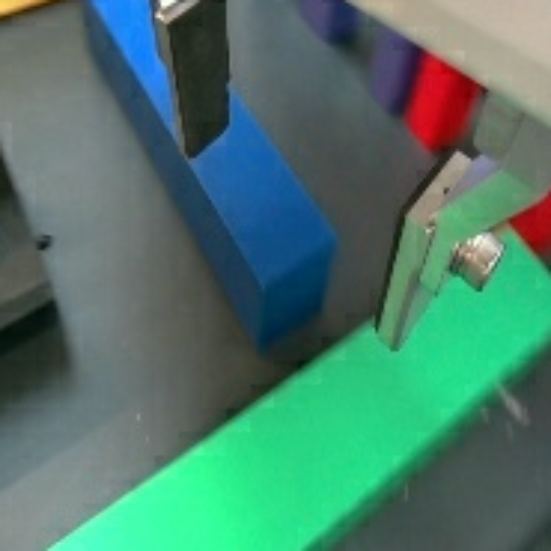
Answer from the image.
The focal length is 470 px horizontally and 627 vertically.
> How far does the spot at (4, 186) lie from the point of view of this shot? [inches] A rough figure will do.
About 9 inches.
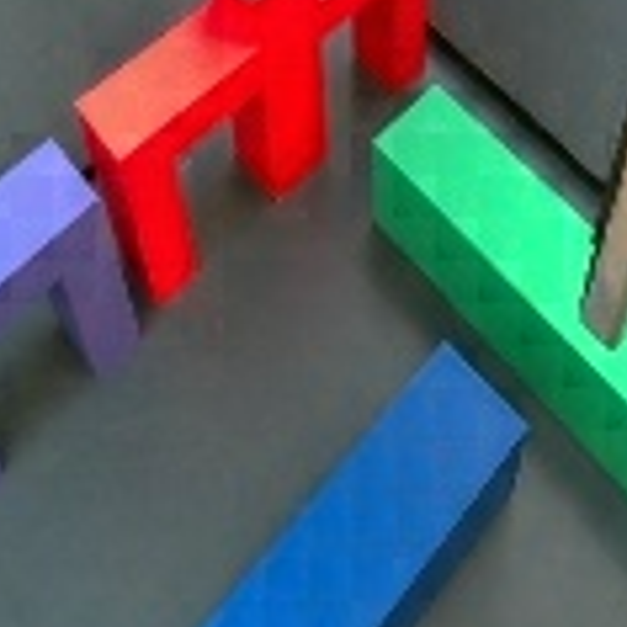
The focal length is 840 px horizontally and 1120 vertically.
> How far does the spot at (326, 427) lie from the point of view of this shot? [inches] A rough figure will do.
About 13 inches.
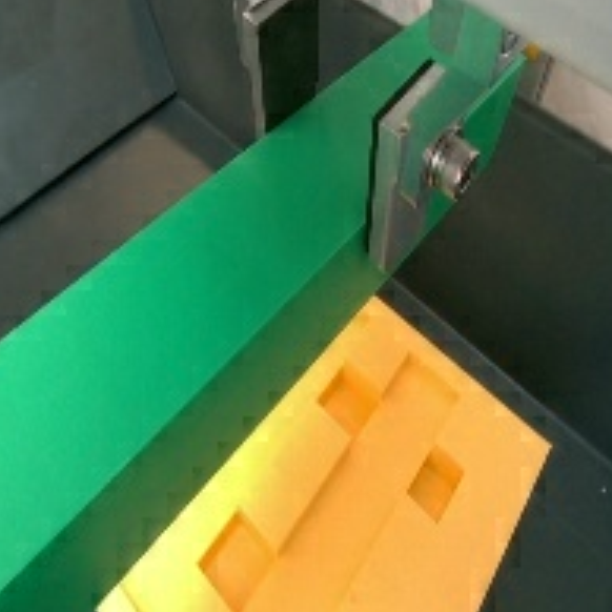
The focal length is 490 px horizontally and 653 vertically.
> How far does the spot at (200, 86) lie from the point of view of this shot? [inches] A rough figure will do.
About 20 inches.
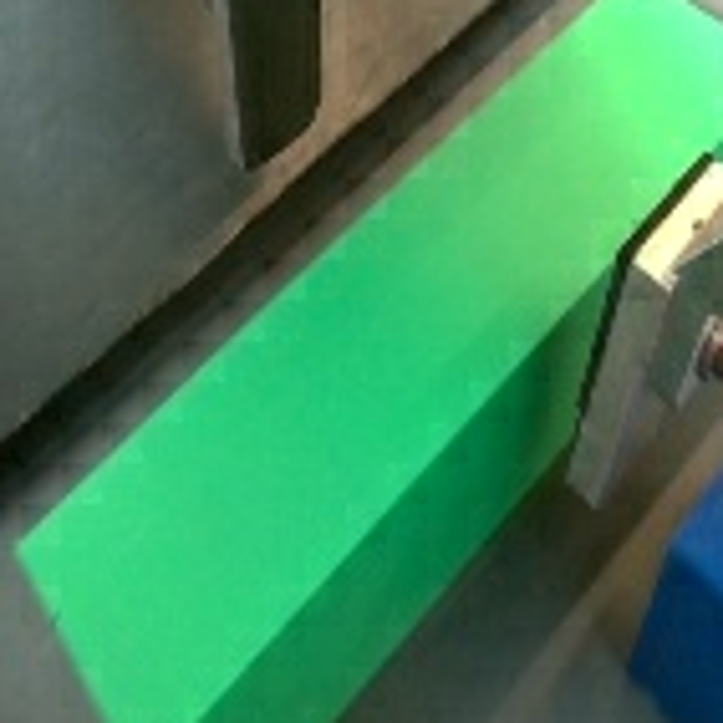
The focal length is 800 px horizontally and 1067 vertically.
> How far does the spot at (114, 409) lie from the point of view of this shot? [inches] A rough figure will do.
About 7 inches.
